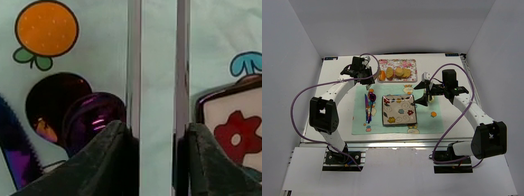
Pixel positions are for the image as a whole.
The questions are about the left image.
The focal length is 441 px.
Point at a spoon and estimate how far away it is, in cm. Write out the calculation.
Position in the image: (76, 113)
Edge pixels: (61, 137), (119, 98)
Apparent size = sqrt((119 - 61)^2 + (137 - 98)^2) = 70 px
Actual size ≈ 4.1 cm
Distance from the camera = focal length * actual size / apparent size = 441 * 4.1 / 70 = 25.8 cm
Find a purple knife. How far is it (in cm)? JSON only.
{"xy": [3, 130], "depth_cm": 25.9}
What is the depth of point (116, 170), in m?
0.120
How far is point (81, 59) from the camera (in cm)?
26.4
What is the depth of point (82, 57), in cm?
26.4
